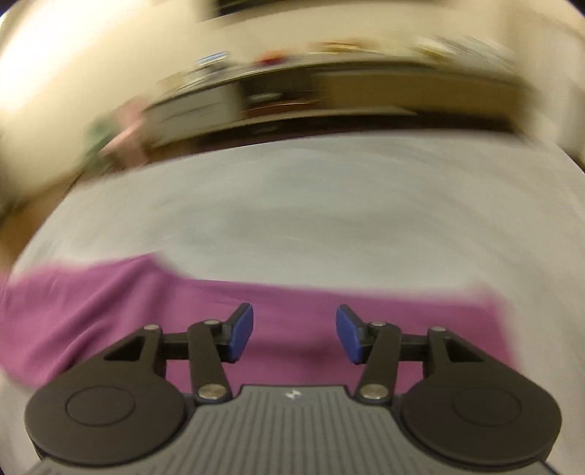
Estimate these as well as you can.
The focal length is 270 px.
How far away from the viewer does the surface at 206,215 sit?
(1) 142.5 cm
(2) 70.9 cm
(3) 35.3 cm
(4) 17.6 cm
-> 3
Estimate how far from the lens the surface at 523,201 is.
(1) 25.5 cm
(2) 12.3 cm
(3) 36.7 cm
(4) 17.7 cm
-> 1
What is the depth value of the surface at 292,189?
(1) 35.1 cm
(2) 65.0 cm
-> 1
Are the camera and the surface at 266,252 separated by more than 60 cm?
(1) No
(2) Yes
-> 1
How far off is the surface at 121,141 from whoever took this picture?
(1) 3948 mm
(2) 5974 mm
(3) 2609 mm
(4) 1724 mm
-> 4
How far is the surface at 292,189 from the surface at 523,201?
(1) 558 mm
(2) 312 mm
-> 2
